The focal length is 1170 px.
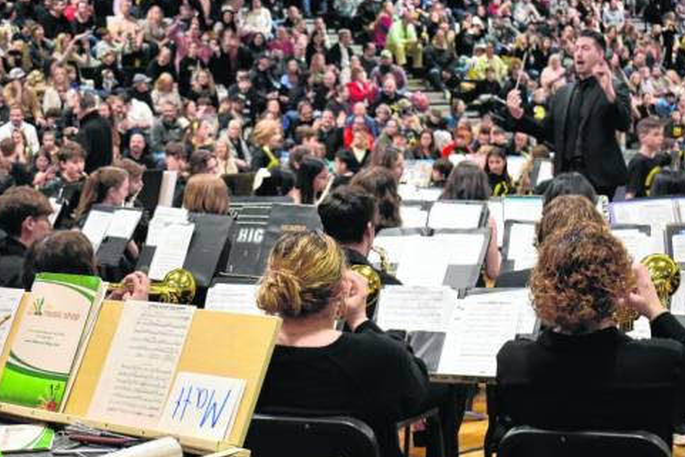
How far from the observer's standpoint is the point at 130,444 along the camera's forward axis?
2.91 m

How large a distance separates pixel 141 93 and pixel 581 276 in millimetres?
12091

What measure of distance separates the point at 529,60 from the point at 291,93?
5.99 meters

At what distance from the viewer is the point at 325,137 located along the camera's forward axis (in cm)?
1434

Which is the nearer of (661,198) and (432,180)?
(661,198)

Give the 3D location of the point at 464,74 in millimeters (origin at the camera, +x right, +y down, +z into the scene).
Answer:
(2118, -2658, 20286)

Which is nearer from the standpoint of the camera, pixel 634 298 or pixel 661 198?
pixel 634 298

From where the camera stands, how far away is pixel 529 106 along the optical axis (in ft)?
60.1

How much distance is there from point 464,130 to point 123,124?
153 inches

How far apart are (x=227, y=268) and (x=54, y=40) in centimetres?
1030

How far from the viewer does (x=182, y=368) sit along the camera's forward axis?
3.00 metres

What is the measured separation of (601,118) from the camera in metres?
7.07

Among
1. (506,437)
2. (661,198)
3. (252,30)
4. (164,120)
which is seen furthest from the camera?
(252,30)

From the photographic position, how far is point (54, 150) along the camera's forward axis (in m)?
11.5

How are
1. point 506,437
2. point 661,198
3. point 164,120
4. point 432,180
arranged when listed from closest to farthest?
point 506,437 < point 661,198 < point 432,180 < point 164,120

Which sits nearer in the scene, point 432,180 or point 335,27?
point 432,180

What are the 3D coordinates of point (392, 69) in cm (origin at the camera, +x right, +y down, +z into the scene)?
(78, -250, 1842)

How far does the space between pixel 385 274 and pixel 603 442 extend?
210 cm

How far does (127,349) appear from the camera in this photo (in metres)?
3.14

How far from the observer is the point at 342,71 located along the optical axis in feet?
59.9

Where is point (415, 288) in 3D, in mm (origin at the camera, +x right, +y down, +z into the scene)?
(279, 229, 4485)

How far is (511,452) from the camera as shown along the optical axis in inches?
118

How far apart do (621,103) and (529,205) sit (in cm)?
84
